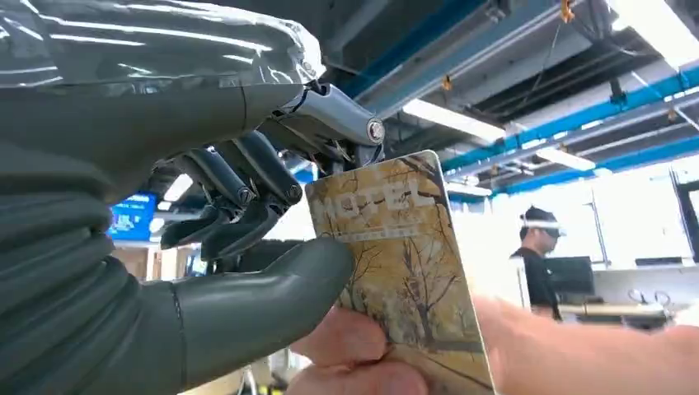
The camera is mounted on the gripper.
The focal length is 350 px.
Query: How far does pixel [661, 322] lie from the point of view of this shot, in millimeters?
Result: It's roughly 1828 mm from the lens.
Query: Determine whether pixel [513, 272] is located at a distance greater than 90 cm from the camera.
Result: no
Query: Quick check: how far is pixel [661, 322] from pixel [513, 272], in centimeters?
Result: I'd say 200.4 cm.
